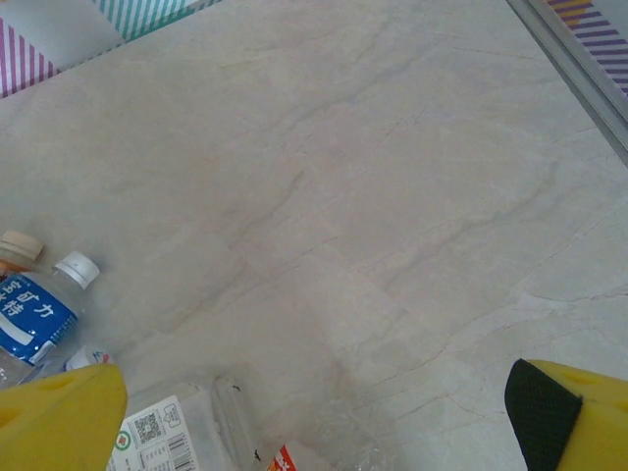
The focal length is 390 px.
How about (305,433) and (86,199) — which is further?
(86,199)

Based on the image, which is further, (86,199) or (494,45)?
(86,199)

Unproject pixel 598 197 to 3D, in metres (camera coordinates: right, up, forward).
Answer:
(0.223, 0.030, 0.295)

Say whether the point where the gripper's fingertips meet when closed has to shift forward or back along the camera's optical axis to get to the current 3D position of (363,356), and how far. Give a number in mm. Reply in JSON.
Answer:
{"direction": "forward", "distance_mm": 200}

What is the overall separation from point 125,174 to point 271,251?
179 millimetres

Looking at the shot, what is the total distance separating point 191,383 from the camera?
259 millimetres

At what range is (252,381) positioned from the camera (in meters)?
0.303

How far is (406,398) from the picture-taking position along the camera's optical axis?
0.914ft

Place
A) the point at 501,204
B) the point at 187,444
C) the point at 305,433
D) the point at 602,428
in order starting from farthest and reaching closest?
the point at 501,204 → the point at 305,433 → the point at 187,444 → the point at 602,428

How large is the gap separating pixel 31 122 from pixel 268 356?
38.4 cm

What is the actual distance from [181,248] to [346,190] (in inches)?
6.23

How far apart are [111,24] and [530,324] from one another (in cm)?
51.6

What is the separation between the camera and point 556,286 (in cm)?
28.2

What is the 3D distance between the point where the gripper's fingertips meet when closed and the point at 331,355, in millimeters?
213

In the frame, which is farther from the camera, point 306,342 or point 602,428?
point 306,342

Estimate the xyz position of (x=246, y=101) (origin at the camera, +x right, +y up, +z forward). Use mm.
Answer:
(-63, 135, 385)

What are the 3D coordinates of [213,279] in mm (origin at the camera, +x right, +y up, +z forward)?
(-83, -37, 335)

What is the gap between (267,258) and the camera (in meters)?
0.331

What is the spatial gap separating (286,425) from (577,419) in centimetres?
25.4

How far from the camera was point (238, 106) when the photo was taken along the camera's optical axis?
0.385 meters

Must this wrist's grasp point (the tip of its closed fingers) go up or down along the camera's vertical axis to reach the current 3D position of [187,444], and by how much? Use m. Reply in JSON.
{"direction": "down", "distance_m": 0.100}

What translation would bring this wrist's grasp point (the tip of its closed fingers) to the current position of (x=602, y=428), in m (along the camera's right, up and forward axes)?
(0.047, 0.003, -0.029)

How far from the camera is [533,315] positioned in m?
0.279

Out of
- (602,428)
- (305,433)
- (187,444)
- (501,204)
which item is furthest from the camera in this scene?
(501,204)

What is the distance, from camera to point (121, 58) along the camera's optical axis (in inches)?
17.21

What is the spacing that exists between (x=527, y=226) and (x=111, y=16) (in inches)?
18.75

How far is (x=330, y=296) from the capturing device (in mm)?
311
